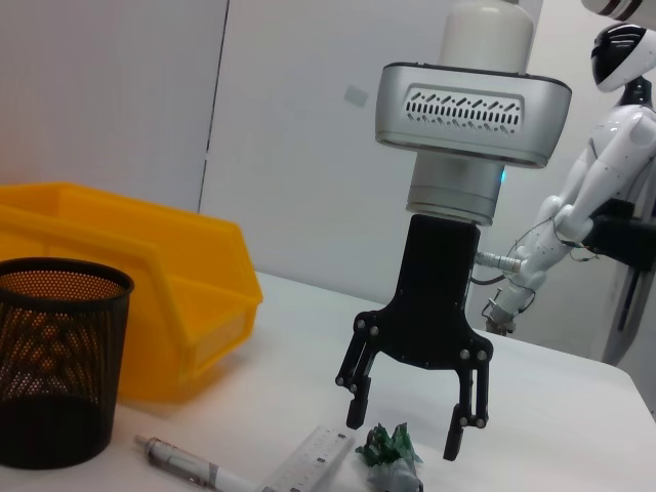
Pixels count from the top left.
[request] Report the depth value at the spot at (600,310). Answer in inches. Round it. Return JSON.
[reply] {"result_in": 98}
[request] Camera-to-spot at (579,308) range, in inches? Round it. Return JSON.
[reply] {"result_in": 99}
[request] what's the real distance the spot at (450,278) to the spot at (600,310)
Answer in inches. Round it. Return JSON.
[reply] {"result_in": 93}
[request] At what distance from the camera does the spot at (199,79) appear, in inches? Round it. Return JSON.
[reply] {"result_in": 33}
